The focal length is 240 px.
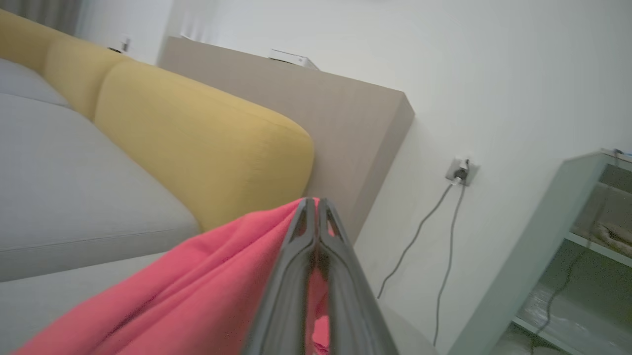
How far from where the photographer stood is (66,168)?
0.568 metres

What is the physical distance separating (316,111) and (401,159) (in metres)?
0.411

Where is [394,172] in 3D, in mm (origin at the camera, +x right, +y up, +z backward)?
(333, 70, -1029)

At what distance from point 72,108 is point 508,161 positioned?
2.083 meters

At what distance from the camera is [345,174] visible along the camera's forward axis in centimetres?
85.5

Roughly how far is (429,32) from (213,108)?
0.910 m

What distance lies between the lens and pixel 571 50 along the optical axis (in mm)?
761

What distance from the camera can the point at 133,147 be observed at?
947mm

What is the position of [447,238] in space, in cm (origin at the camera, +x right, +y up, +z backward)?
(50.5, -19.3, -92.5)

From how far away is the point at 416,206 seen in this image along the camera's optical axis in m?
0.982

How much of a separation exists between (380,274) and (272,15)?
1.527 metres

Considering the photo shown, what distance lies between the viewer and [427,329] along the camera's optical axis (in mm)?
945

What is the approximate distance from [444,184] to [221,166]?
31.95 inches

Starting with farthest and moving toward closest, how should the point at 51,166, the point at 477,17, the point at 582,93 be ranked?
the point at 477,17, the point at 582,93, the point at 51,166

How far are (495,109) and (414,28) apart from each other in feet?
1.568

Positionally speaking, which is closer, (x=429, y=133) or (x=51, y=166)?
(x=51, y=166)

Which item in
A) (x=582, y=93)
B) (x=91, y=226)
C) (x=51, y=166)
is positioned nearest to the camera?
(x=91, y=226)

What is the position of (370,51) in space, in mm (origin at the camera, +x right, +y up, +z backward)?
(246, 633, -1094)

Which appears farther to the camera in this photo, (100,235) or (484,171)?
(484,171)

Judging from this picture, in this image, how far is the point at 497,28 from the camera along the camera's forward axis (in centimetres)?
86.0

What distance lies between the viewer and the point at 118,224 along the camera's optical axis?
0.495 m

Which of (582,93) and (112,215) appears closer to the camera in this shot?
(112,215)

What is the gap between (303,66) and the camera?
970mm
